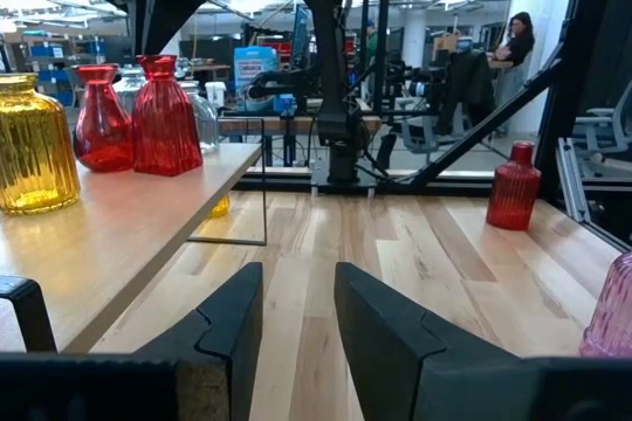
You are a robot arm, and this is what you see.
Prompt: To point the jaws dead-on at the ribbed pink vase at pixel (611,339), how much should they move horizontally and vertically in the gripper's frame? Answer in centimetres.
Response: It's 26.0 centimetres right and 14.0 centimetres down.

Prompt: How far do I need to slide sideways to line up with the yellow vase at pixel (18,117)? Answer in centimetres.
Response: About 17.7 centimetres left.

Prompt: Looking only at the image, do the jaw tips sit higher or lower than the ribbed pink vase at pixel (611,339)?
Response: In the image, the jaw tips appear higher than the ribbed pink vase at pixel (611,339).

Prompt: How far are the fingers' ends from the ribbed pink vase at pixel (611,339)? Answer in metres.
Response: roughly 0.331 metres

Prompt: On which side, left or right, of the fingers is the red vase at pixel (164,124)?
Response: Confirmed: left.

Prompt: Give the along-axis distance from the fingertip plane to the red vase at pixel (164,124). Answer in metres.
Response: Something like 0.268 metres.

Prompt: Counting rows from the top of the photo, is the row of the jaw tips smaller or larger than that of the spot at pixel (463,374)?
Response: The row number is smaller for the jaw tips.

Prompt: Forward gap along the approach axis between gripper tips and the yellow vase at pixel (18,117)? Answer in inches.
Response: Roughly 6.2 inches.

